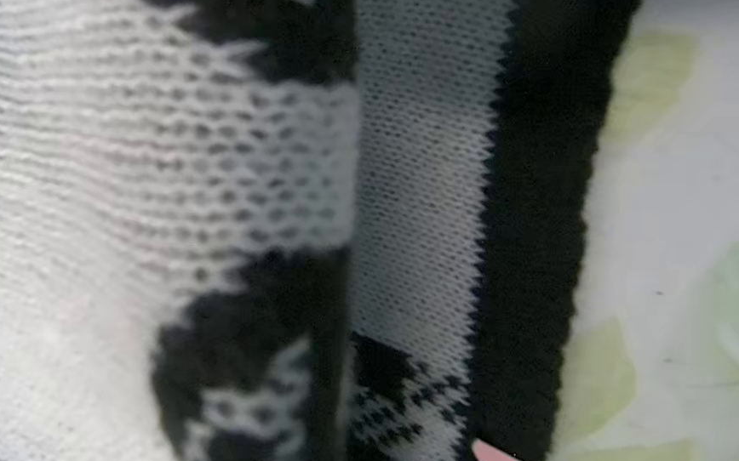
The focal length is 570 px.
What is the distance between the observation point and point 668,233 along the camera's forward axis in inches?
7.09

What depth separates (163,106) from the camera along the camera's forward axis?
0.066m

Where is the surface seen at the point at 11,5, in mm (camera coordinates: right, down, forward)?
(-54, -31, 75)

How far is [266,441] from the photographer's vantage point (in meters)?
0.075

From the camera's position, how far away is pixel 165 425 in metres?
0.084

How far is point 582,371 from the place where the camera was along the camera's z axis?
204 mm

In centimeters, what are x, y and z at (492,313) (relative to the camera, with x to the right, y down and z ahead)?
(3.4, 2.1, 18.4)

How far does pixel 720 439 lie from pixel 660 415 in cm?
1.6

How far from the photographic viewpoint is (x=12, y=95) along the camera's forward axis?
82 mm

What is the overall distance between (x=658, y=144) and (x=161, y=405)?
0.474 ft

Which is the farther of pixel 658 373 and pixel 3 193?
pixel 658 373

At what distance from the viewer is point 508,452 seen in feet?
0.682

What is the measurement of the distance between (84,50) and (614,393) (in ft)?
0.612

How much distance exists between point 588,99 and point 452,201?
0.044 metres

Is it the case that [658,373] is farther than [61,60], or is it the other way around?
[658,373]

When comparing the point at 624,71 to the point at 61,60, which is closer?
the point at 61,60

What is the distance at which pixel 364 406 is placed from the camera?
0.656 feet

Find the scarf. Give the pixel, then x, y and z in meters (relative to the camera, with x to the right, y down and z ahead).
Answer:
(52,59), at (-0.046, -0.023, 0.074)
